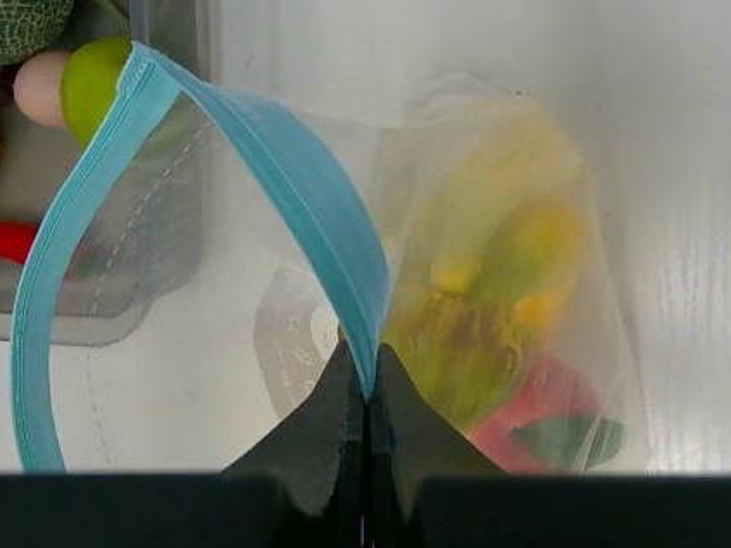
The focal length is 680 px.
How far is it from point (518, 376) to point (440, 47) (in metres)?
0.180

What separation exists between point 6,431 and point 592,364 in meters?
0.435

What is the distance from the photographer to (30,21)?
388 mm

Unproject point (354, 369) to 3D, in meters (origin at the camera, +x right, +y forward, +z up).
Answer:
(-0.002, 0.123, -0.017)

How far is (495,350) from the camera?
0.309 metres

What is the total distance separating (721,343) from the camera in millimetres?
323

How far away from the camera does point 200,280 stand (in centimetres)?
43.5

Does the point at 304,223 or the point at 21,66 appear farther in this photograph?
the point at 21,66

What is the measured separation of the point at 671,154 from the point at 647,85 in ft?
0.117

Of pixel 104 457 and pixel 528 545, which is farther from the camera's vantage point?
pixel 104 457

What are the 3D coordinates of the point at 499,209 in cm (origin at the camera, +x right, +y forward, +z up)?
(6.8, 34.5, 3.3)

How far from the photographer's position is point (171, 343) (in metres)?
0.448

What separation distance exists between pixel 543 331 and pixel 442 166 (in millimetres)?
104

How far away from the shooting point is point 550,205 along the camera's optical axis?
0.338 meters

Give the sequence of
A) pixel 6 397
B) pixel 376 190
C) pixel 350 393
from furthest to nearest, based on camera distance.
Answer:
pixel 6 397 → pixel 376 190 → pixel 350 393

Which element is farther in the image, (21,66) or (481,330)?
(21,66)

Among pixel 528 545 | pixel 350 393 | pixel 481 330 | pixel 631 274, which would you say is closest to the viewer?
pixel 528 545

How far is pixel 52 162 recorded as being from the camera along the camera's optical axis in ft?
1.551

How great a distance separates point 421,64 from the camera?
368 mm

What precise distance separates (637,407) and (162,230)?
30.1 cm

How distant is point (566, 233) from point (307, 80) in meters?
0.173

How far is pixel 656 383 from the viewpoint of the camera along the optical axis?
33.6 centimetres

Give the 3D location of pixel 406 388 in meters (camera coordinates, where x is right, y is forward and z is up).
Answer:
(0.007, 0.112, -0.019)
